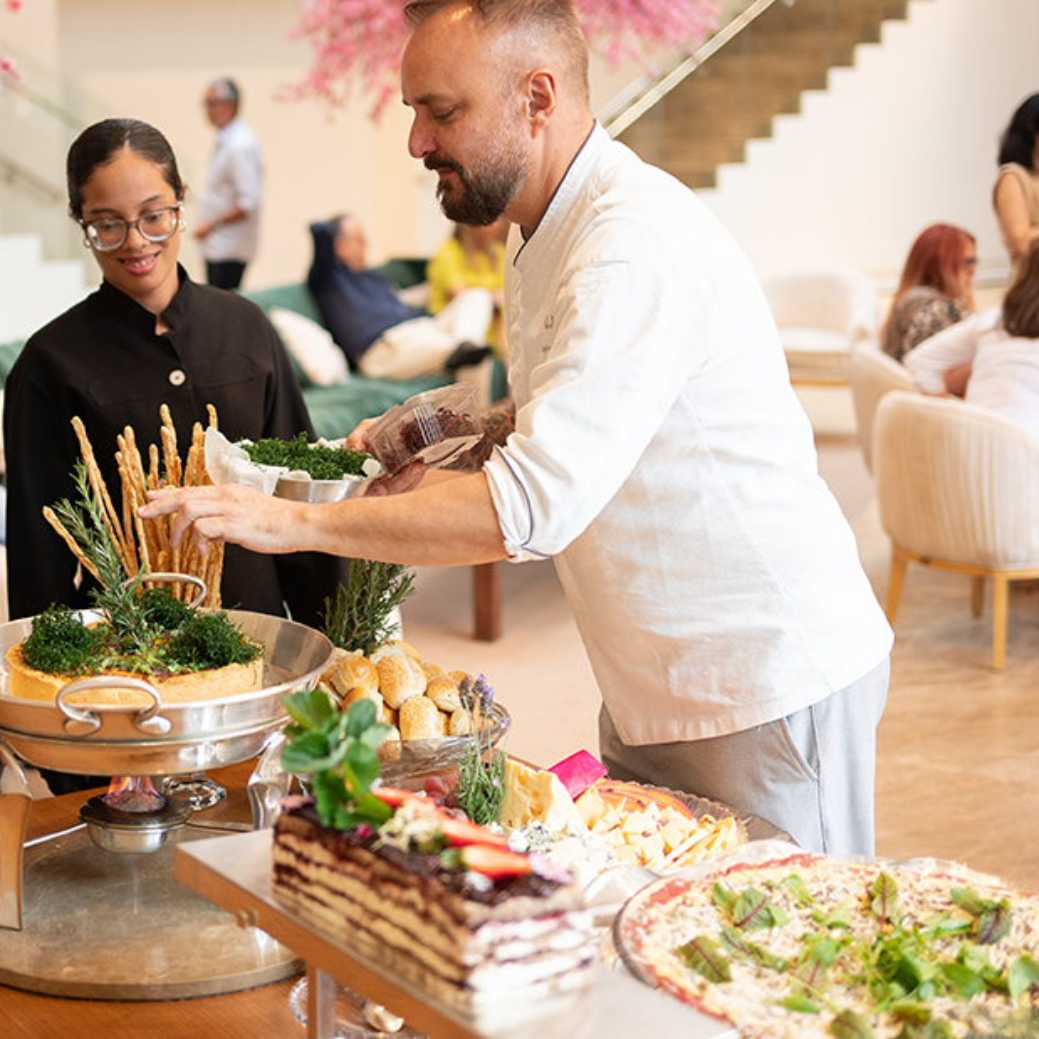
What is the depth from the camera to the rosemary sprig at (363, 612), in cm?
214.3
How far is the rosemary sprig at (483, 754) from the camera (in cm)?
170.0
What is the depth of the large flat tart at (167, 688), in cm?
162.3
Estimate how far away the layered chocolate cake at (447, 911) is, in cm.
114.9
